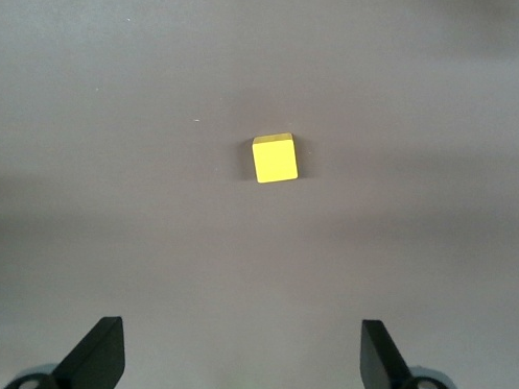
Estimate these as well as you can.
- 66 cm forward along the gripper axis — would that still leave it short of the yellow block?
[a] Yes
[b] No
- [b]
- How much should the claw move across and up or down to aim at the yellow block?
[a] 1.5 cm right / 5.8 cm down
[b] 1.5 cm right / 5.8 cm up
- [b]
